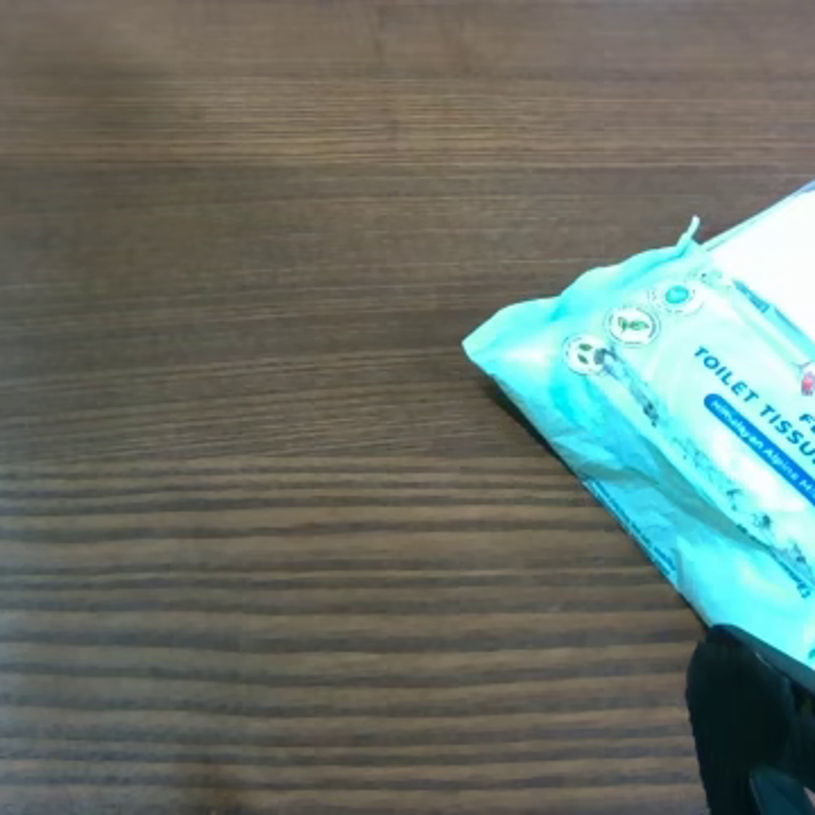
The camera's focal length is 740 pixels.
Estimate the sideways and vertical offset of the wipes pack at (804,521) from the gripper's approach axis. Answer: Right: 11.8 centimetres; down: 2.9 centimetres
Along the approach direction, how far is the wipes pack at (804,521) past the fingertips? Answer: 7.4 centimetres
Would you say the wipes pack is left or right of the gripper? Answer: Right
